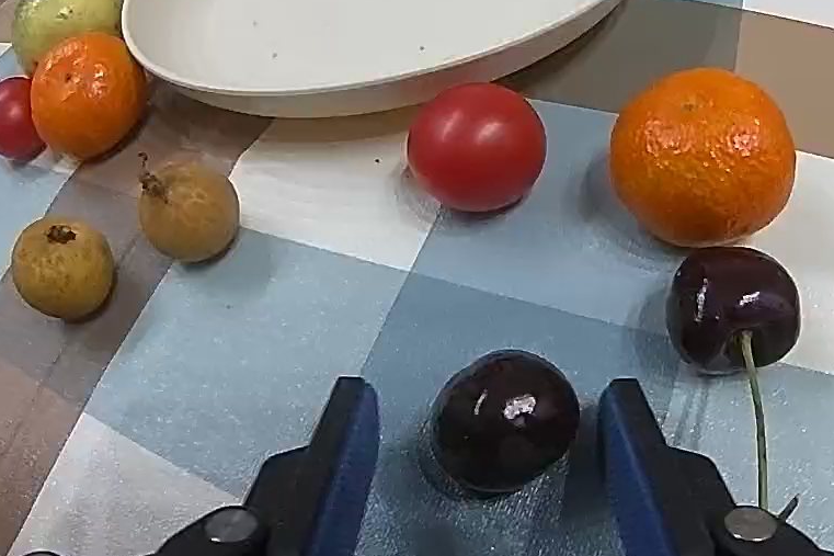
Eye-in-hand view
1. The dark cherry located at (504, 418) stays put; if you carried the green fruit located at (66, 2) there, would you move it right or left across the image? Answer in JSON.
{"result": "right"}
2. left or right: which way does the tomato located at (473, 146) go to reach the green fruit located at (66, 2)? Answer in JSON.
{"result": "left"}
3. In the image, does the dark cherry located at (504, 418) appear up or down from the green fruit located at (66, 2)? Answer in JSON.
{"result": "down"}
4. Direction in the image for moving the green fruit located at (66, 2) to the tomato located at (473, 146)? Answer up or down. Answer in JSON.
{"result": "down"}
